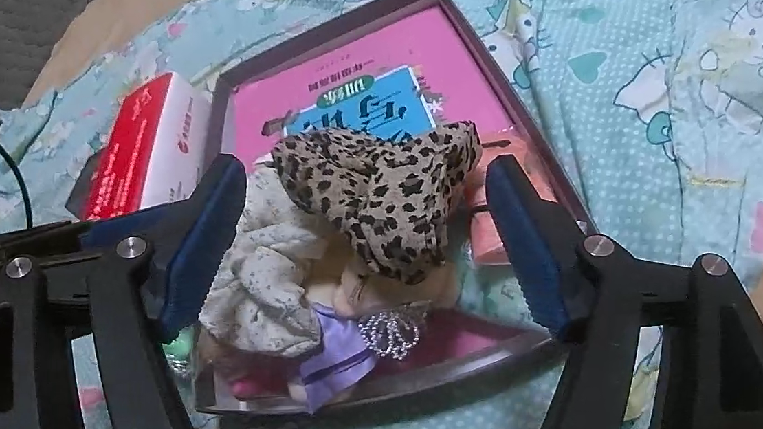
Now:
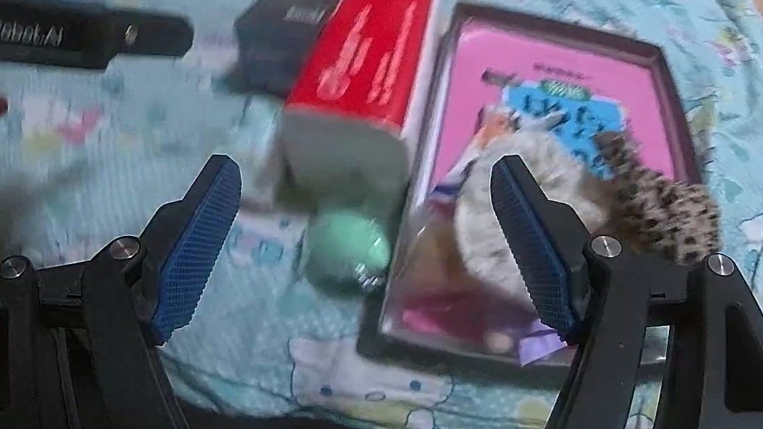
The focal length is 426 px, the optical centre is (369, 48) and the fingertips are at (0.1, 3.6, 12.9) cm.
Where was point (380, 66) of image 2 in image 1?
[117, 192]
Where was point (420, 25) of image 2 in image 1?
[151, 134]
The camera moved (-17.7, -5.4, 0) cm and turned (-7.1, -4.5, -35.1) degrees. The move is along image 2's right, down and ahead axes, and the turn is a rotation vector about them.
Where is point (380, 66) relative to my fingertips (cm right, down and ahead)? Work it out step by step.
Same point in image 1: (117, 192)
Lens distortion: too large to triangulate
Depth by eye ≈ 26.2 cm
Right of the camera = (x - centre x) * depth / focal length = (380 - 369) * 26.2 / 426 = 0.7 cm
Down from the camera = (y - centre y) * depth / focal length = (66 - 48) * 26.2 / 426 = 1.1 cm
From the fingertips = (right, down, depth) - fingertips = (0.7, 1.1, 26.2) - (0.1, 3.6, 12.9) = (0.6, -2.5, 13.3) cm
Would closing now pinch that exact spot? no
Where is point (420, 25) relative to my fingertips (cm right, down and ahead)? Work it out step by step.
Same point in image 1: (151, 134)
Lens distortion: too large to triangulate
Depth by eye ≈ 29.8 cm
Right of the camera = (x - centre x) * depth / focal length = (420 - 369) * 29.8 / 426 = 3.6 cm
Down from the camera = (y - centre y) * depth / focal length = (25 - 48) * 29.8 / 426 = -1.6 cm
From the fingertips = (right, down, depth) - fingertips = (3.6, -1.6, 29.8) - (0.1, 3.6, 12.9) = (3.5, -5.2, 16.9) cm
Would closing now pinch that exact spot? no
